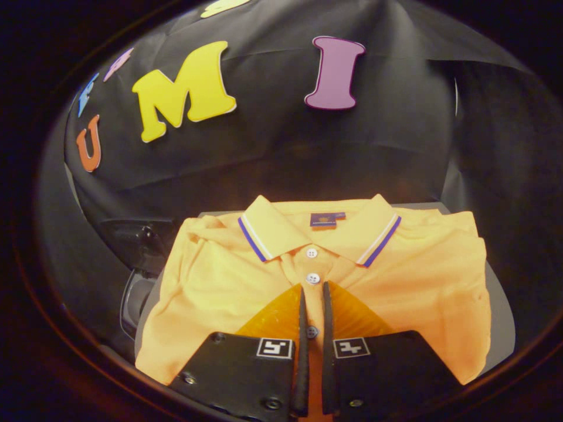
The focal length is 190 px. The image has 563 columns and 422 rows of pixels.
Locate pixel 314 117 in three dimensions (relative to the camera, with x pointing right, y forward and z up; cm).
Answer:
(7.9, 45.8, 29.8)

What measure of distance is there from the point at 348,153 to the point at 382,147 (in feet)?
0.346

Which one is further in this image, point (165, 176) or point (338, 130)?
point (165, 176)

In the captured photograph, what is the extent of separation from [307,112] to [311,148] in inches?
4.84

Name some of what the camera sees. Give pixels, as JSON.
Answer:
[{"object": "small dark label", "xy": [326, 219]}, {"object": "grey worktop", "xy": [501, 316]}, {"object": "orange polo shirt", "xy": [219, 293]}]

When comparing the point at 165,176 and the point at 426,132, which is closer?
the point at 426,132

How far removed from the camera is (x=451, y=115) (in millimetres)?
296

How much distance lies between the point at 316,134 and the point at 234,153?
0.814 feet

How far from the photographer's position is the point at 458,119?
27.5 cm

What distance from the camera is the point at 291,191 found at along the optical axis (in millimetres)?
606

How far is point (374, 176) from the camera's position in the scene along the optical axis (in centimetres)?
52.5

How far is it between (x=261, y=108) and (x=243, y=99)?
0.211 ft

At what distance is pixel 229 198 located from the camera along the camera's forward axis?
24.85 inches

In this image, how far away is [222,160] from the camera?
1.795 feet

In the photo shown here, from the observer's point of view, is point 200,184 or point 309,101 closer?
point 309,101

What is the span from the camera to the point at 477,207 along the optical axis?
29.6 centimetres

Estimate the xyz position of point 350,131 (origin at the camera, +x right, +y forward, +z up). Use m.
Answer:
(0.186, 0.465, 0.262)

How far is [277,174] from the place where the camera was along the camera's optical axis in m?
0.574
